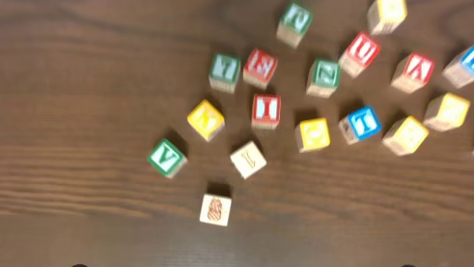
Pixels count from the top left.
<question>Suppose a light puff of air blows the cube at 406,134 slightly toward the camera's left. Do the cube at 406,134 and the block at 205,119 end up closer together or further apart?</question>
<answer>closer together</answer>
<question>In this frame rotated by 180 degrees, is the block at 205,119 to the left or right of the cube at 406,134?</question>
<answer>right</answer>
